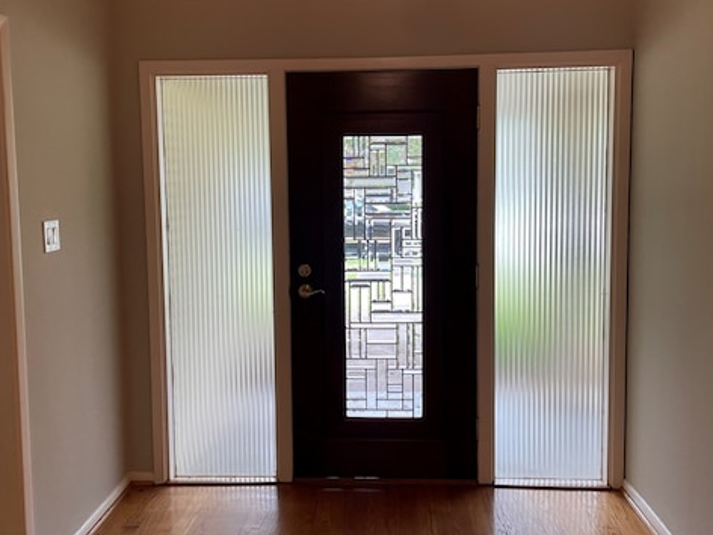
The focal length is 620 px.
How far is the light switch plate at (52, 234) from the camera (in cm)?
235.5
